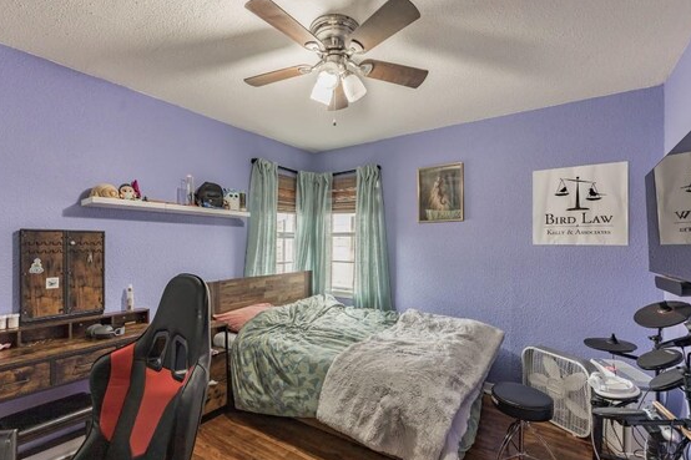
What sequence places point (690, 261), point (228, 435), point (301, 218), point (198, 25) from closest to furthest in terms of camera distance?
1. point (690, 261)
2. point (198, 25)
3. point (228, 435)
4. point (301, 218)

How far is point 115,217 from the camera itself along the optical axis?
257 centimetres

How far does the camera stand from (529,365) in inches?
101

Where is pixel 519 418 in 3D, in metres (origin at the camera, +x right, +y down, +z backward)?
(1.03, 1.11, -1.96)

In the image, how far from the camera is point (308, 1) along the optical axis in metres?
1.69

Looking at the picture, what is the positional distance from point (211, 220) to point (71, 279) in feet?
3.99

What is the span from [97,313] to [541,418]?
118 inches

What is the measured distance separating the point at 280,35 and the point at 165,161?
5.25ft

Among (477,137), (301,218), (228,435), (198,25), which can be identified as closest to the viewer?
(198,25)

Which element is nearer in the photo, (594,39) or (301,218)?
(594,39)

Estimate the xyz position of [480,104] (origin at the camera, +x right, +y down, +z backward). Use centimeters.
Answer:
(118, -110, -294)

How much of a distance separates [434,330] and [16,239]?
9.95ft

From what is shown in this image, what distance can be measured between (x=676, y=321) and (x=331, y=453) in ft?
7.02

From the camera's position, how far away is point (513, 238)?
3151 millimetres

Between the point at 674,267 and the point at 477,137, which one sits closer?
the point at 674,267

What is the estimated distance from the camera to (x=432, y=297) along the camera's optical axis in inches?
141

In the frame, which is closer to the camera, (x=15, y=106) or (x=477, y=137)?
(x=15, y=106)

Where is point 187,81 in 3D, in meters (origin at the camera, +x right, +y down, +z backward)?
(-1.19, -1.11, -2.53)

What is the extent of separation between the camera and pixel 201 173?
125 inches

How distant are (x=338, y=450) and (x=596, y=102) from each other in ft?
11.1

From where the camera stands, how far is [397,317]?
3325 millimetres

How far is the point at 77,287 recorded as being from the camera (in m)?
2.30

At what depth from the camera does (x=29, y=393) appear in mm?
1818
